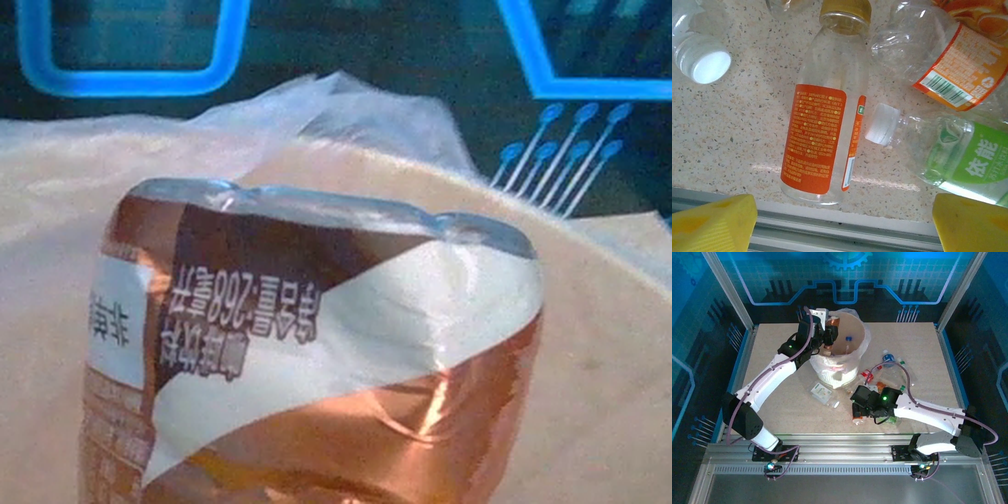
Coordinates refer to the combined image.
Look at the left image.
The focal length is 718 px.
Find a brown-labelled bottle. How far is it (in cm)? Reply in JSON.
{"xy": [302, 493], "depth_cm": 7.2}
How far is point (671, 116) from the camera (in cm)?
62.8
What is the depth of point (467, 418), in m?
0.075
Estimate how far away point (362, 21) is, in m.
0.459
